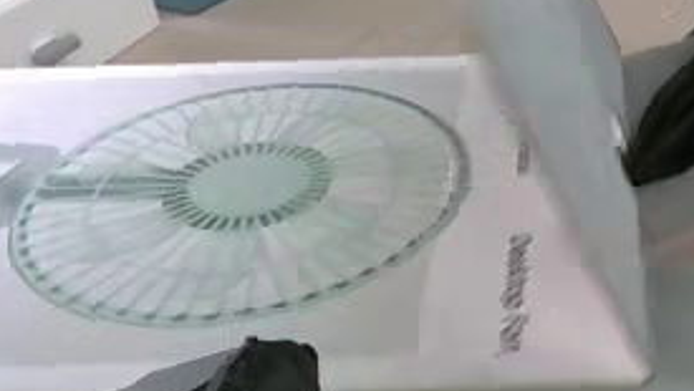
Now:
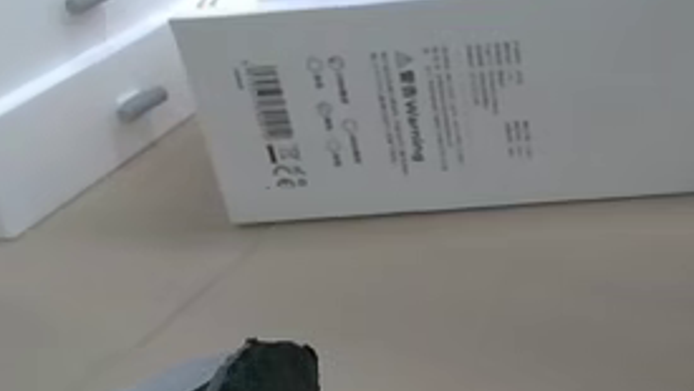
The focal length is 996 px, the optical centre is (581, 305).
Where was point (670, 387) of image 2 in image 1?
hidden
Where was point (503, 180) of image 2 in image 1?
hidden
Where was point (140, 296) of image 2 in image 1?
hidden
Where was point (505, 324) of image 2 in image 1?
hidden
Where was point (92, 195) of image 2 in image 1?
hidden
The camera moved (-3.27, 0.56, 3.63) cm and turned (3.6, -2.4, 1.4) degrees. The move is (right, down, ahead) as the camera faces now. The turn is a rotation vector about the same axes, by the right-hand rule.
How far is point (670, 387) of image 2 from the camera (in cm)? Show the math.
In image 1: hidden, so can't triangulate
Depth: about 28.9 cm
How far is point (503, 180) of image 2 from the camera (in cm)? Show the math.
In image 1: hidden, so can't triangulate
Depth: about 37.6 cm
